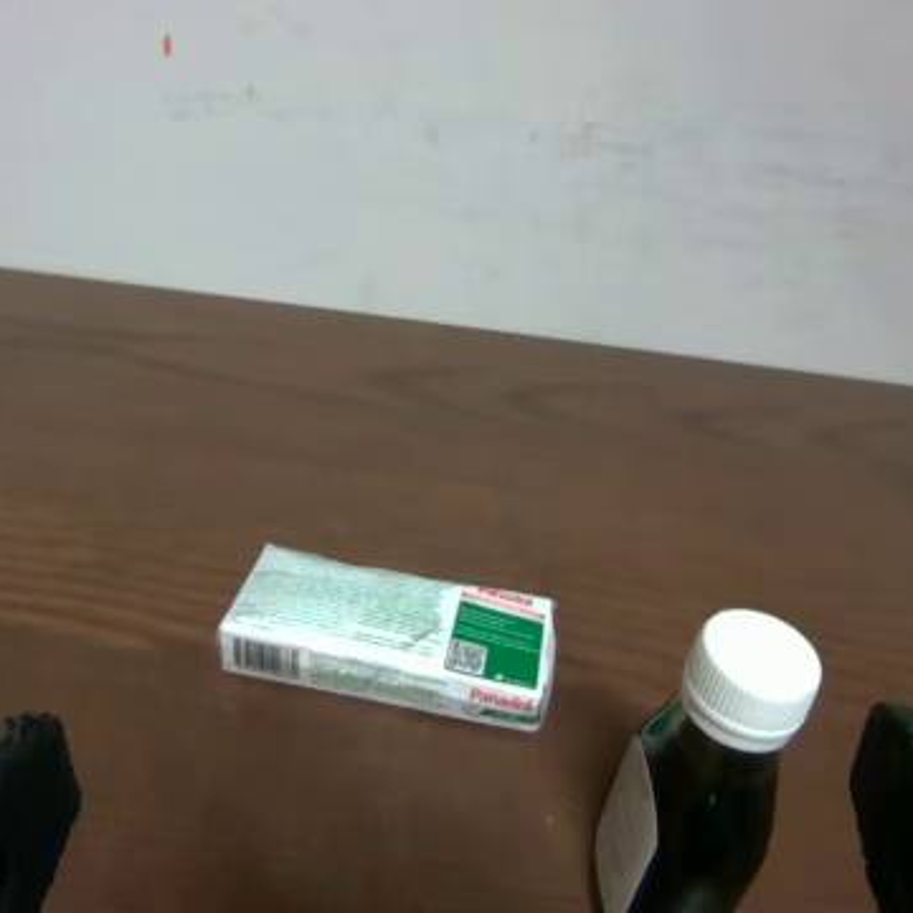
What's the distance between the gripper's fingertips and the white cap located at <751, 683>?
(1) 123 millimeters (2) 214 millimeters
1
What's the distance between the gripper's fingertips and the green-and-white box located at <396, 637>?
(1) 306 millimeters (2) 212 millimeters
2
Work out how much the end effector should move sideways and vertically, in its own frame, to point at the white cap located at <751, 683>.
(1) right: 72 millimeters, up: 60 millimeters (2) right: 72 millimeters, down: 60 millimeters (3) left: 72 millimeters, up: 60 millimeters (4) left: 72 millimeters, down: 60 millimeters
2
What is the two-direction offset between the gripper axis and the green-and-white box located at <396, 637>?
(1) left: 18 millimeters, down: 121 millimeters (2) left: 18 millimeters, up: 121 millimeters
1
